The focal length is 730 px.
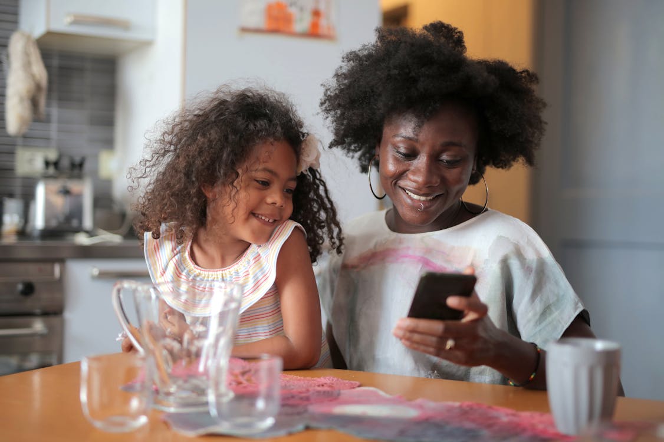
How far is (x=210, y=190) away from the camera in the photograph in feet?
4.47

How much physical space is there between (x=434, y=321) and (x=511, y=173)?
7.00 feet

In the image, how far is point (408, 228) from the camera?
4.75 feet

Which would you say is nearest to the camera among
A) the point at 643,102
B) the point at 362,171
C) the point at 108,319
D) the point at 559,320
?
the point at 559,320

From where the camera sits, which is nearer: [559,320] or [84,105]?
[559,320]

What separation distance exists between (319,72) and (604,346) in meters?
1.92

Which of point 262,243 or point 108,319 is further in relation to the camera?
point 108,319

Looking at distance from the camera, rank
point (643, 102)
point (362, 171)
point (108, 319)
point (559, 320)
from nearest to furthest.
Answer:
point (559, 320) < point (362, 171) < point (108, 319) < point (643, 102)

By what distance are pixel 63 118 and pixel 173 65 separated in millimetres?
659

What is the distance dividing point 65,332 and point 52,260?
0.23m

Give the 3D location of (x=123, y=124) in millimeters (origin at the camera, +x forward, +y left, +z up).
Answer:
(2900, 834, 386)

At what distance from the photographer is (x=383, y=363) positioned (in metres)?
1.36

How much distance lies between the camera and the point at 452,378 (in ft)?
4.27

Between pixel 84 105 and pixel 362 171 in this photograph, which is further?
pixel 84 105

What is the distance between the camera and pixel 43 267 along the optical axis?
221cm

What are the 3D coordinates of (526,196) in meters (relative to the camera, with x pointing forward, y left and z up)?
(2.95, -0.79, 0.10)

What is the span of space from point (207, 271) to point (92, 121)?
181cm

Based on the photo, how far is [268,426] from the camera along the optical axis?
80cm

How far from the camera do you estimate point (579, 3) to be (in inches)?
115

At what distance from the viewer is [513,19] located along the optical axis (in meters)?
2.99

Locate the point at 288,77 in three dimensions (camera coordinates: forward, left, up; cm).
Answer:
(252, 15, 50)

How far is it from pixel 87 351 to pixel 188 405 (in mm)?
1524

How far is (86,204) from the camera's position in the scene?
104 inches
